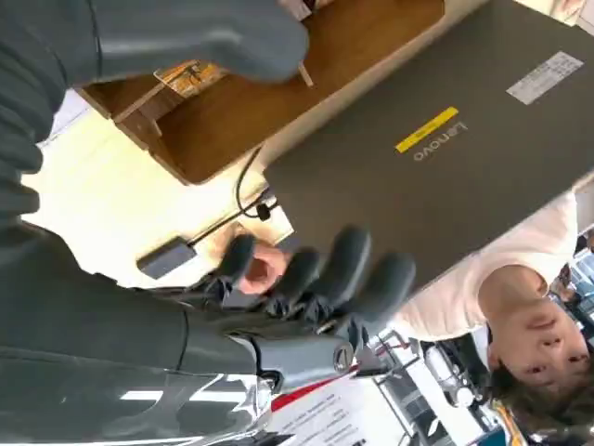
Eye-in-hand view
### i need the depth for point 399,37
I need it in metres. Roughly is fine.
0.24

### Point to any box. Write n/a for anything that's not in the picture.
235,111

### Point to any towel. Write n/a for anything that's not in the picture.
n/a

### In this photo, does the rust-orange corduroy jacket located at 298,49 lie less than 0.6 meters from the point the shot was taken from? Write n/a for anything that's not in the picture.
n/a

